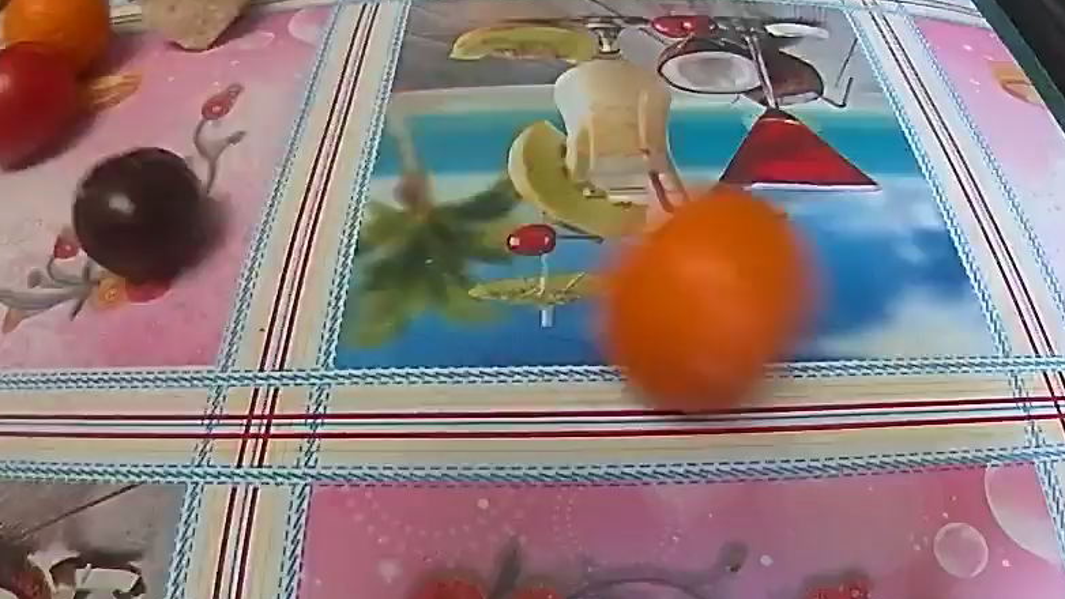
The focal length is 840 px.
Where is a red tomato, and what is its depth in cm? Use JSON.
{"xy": [21, 97], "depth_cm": 16.4}
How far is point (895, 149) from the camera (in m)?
0.179
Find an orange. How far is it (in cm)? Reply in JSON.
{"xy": [710, 293], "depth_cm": 11.9}
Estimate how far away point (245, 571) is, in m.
0.118
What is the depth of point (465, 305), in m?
0.149
